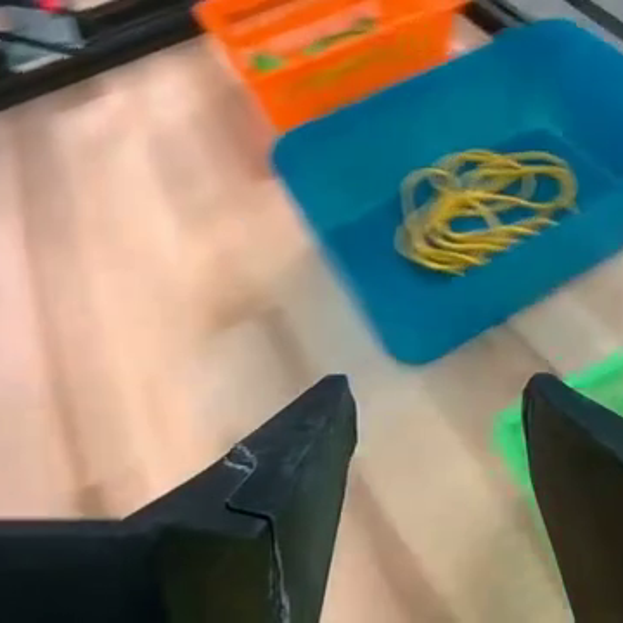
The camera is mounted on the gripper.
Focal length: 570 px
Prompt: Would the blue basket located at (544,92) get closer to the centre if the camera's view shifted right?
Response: yes

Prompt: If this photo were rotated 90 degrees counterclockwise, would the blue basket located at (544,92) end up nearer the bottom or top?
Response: top

